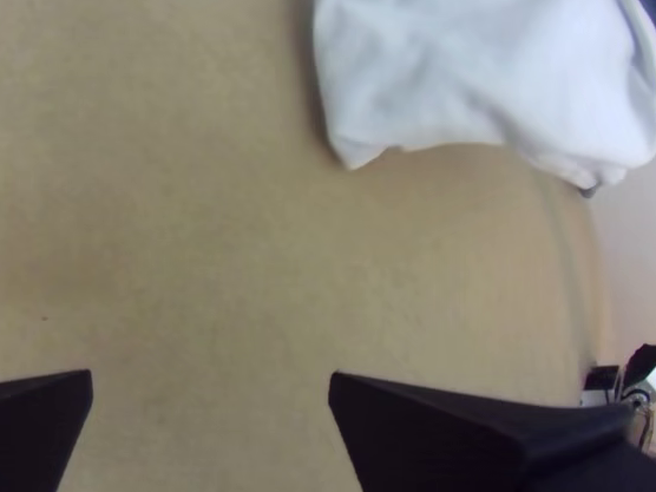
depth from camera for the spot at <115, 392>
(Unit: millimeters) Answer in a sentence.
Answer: Relative to the camera, the spot at <115, 392> sits at a depth of 152 mm.
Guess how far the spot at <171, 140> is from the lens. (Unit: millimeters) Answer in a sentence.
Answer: The spot at <171, 140> lies at roughly 195 mm from the camera.
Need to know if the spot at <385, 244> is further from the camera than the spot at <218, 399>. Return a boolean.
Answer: True
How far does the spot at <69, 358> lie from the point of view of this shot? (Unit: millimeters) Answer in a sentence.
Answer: From where the picture was taken, the spot at <69, 358> is about 143 mm away.
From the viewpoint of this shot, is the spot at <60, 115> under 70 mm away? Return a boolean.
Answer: False
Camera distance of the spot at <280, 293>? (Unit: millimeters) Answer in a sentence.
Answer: The picture puts the spot at <280, 293> at a depth of 215 mm.
